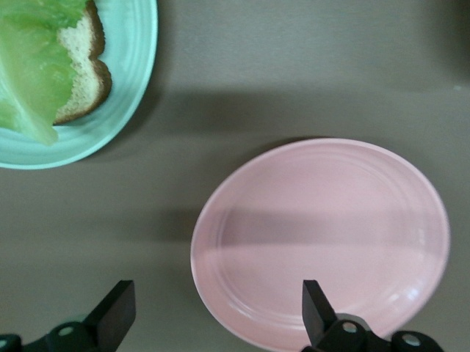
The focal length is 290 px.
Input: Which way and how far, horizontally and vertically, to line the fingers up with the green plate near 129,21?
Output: That's 5.9 centimeters to the left and 16.2 centimeters up.
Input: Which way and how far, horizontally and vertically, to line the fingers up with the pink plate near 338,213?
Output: That's 9.1 centimeters to the right and 3.0 centimeters up.
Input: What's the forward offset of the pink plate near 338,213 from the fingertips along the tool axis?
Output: Estimated 6.5 centimeters.
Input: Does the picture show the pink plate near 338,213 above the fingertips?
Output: Yes.
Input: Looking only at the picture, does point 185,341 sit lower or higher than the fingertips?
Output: In the picture, point 185,341 appears lower than the fingertips.
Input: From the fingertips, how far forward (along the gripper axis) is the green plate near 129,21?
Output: Close to 3.3 centimeters.
